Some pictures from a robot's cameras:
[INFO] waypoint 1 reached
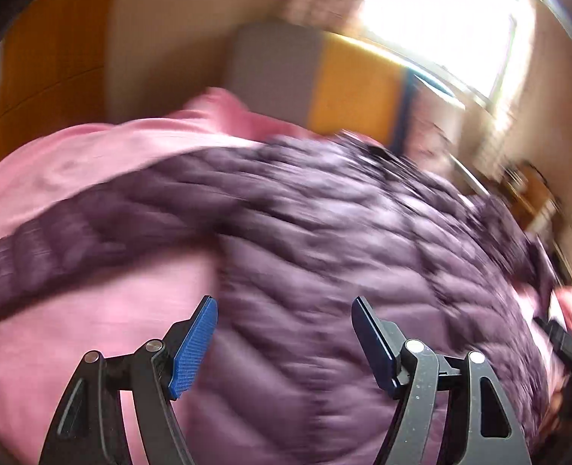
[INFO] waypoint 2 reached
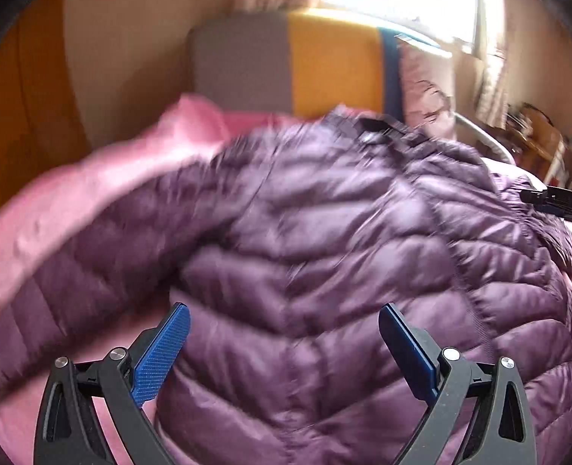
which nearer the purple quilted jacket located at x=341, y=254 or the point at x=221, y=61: the purple quilted jacket located at x=341, y=254
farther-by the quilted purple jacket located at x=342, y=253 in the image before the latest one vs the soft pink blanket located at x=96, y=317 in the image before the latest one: 8cm
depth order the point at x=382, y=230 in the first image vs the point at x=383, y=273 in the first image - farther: the point at x=382, y=230 in the first image
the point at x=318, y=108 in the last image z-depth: 83cm
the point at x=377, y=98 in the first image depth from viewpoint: 87cm
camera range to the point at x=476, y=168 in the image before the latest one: 124cm
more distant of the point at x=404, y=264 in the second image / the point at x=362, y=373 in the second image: the point at x=404, y=264 in the second image
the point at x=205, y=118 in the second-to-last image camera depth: 57cm
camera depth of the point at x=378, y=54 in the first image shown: 76cm
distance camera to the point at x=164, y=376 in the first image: 6cm
